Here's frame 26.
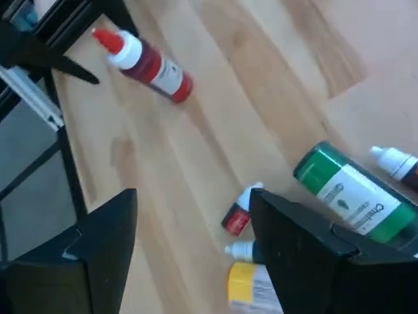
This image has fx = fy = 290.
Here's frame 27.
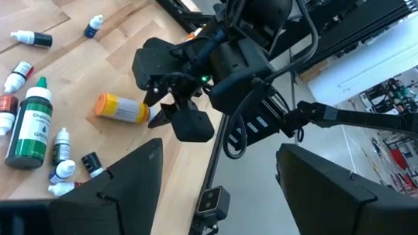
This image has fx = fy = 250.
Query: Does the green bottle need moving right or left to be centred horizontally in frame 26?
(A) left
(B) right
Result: A
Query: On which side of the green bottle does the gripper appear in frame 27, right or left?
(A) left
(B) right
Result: B
